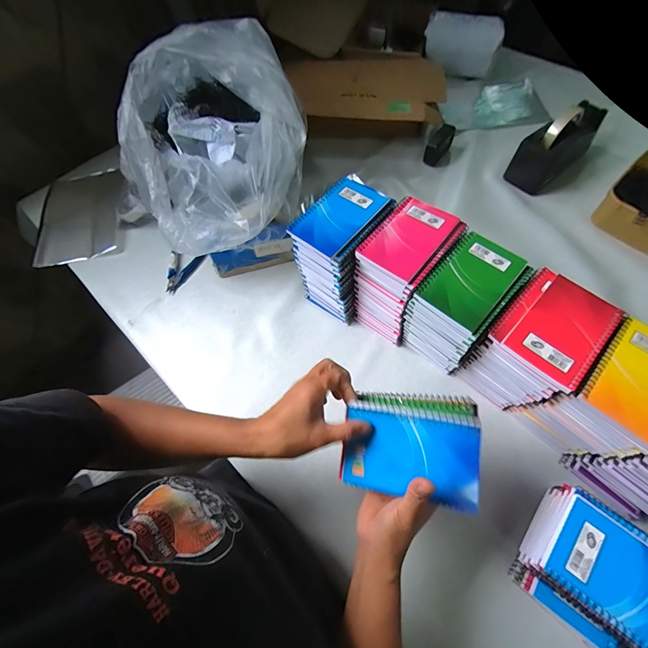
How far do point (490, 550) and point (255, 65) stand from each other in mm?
737

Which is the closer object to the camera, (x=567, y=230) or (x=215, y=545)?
(x=215, y=545)

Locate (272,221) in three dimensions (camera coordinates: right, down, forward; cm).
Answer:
(-8.6, -17.1, 52.9)

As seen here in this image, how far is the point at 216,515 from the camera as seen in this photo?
0.827ft

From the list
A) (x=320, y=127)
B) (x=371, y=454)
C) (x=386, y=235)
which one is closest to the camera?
(x=371, y=454)

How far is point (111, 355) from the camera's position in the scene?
1.18 metres

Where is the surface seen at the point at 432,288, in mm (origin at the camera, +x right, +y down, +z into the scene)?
(132, -44, 388)

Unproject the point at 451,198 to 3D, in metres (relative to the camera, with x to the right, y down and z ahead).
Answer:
(0.264, -0.259, 0.658)

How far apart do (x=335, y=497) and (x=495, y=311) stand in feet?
1.08

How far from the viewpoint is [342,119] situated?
27.68 inches

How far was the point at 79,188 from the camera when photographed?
73.9 centimetres

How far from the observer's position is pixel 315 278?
512mm

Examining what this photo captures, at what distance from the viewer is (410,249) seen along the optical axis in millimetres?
421

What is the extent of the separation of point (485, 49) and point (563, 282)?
73.7cm

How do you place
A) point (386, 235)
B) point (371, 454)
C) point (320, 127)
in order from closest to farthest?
point (371, 454) → point (386, 235) → point (320, 127)

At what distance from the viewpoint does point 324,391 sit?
333 millimetres

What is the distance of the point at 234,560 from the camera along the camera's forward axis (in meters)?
0.23

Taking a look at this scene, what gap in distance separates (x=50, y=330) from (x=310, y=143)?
3.305 feet

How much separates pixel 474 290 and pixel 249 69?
0.46 metres

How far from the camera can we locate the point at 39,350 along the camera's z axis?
3.421ft

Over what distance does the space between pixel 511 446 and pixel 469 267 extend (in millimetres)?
279

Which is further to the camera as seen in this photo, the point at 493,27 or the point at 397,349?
the point at 493,27
